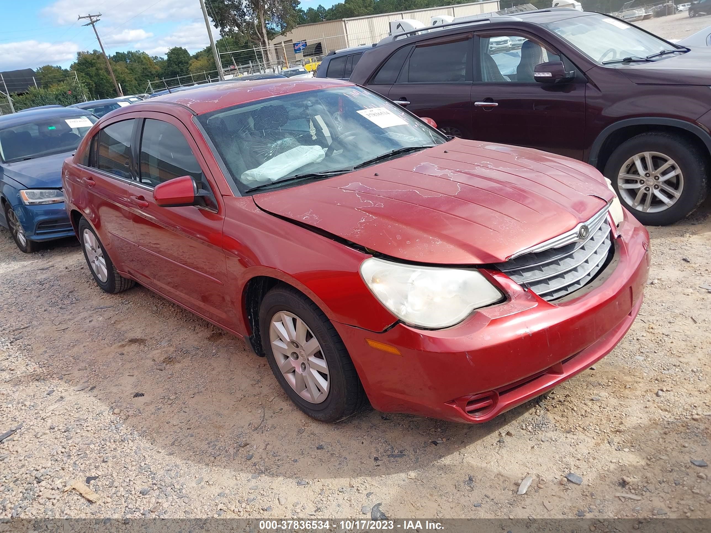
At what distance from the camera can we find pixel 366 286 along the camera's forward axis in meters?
2.35

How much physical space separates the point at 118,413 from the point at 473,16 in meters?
6.40

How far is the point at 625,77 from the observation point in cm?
473

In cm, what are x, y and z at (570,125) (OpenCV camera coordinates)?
(194, -127, 506)

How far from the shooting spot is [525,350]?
2266 millimetres

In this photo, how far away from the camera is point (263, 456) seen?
110 inches

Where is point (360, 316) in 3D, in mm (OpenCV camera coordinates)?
(19, 212, 2393)

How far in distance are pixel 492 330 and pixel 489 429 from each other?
28.7 inches

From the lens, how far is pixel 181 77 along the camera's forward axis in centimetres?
5753

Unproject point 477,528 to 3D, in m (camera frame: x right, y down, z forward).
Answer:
(0.47, 1.02, 2.19)

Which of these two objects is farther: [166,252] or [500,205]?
[166,252]

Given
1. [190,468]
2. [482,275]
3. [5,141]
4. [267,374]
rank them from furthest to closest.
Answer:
[5,141] → [267,374] → [190,468] → [482,275]

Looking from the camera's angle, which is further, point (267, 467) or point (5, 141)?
point (5, 141)

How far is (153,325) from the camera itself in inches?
177

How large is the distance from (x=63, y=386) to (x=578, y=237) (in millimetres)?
3332

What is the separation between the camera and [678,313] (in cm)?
347

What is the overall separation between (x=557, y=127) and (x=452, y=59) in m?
1.45

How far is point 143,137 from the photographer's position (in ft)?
12.8

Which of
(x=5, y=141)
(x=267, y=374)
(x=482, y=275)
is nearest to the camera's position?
(x=482, y=275)

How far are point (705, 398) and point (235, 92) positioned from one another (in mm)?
3210

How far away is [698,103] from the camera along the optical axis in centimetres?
435

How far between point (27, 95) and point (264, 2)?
82.3ft
